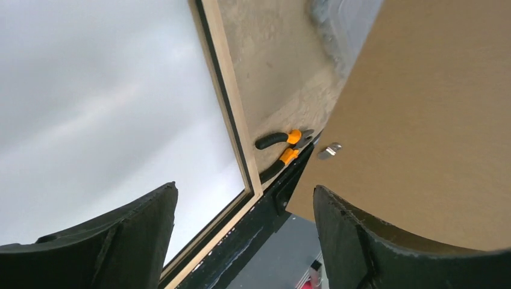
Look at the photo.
1. Which side of the fingers is the white sheet @ <108, 90> on, and how far over?
left by 99 millimetres
2. In which lateral direction, left or right, does the frame rail @ <232, 114> sit relative to the gripper?
left
3. Suppose you drive the end effector forward by 60 millimetres. Would you still come up short of the frame rail @ <232, 114>? Reply YES or NO.
YES
